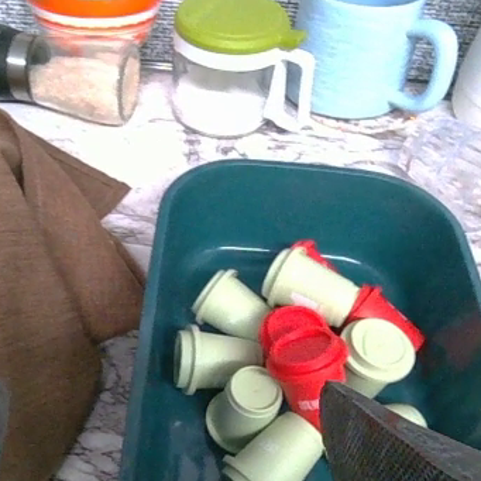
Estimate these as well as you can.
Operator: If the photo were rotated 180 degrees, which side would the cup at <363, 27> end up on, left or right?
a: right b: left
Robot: b
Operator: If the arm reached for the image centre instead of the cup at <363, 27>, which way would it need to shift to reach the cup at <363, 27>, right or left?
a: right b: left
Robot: a
